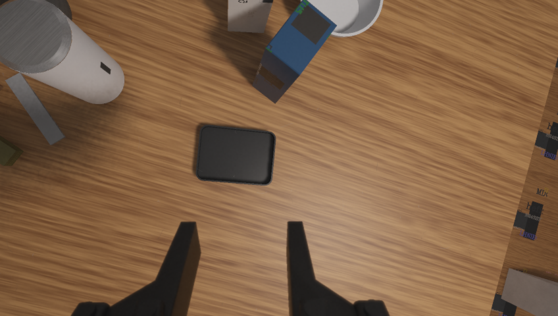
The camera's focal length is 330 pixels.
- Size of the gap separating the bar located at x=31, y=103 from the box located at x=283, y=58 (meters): 0.206
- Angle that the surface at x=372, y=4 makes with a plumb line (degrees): 20
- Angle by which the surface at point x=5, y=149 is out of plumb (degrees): 89
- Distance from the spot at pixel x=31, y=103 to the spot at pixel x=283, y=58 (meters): 0.275
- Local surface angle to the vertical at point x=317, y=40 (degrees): 90
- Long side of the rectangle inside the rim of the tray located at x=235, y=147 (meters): 0.081
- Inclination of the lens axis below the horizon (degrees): 81
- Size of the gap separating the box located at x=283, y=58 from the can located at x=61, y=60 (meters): 0.137
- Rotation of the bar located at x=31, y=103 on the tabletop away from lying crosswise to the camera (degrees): 57
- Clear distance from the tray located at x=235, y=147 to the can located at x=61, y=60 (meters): 0.092
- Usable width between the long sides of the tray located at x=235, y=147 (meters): 0.058
